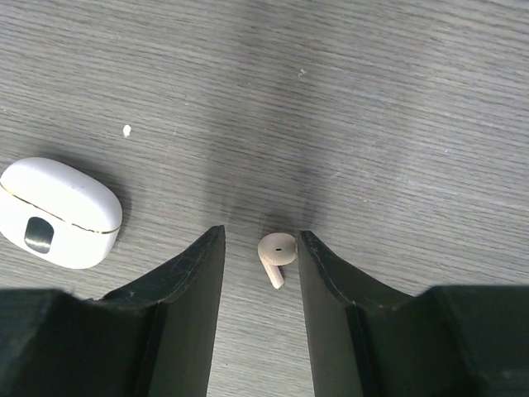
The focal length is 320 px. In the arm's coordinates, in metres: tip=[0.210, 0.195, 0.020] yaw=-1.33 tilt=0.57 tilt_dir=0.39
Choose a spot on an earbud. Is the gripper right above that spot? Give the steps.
Earbud: at (276, 248)
Where the gripper would land: (261, 230)
Offset right in the image ≈ 0.008 m
Offset up in the image ≈ -0.007 m
Image right, in the arm's axes = (cos(yaw), sin(yaw)) = (cos(-1.33), sin(-1.33)) = (0.238, -0.971)
Image up, in the arm's axes = (-sin(yaw), cos(yaw)) = (0.971, 0.238)
Move = offset right · image right + offset up · image up = 0.008 · (0.238, -0.971) + (-0.007) · (0.971, 0.238) = (-0.005, -0.009) m
Goal = tip + move = (0.210, 0.195) + (-0.005, -0.009) = (0.205, 0.186) m
Length of the move = √((-0.005)² + (-0.009)²) = 0.010 m
Lined up (within 0.02 m)? 0.010 < 0.02, so yes
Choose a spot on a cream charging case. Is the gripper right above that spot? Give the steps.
Cream charging case: at (59, 214)
Where the gripper would land: (261, 230)
Offset right in the image ≈ -0.084 m
Offset up in the image ≈ 0.014 m
Image right, in the arm's axes = (cos(yaw), sin(yaw)) = (cos(-1.33), sin(-1.33)) = (0.238, -0.971)
Image up, in the arm's axes = (-sin(yaw), cos(yaw)) = (0.971, 0.238)
Move = offset right · image right + offset up · image up = -0.084 · (0.238, -0.971) + 0.014 · (0.971, 0.238) = (-0.006, 0.085) m
Goal = tip + move = (0.210, 0.195) + (-0.006, 0.085) = (0.204, 0.280) m
Length of the move = √((-0.006)² + 0.085²) = 0.085 m
Lined up (within 0.02 m)? 0.085 ≥ 0.02, so no
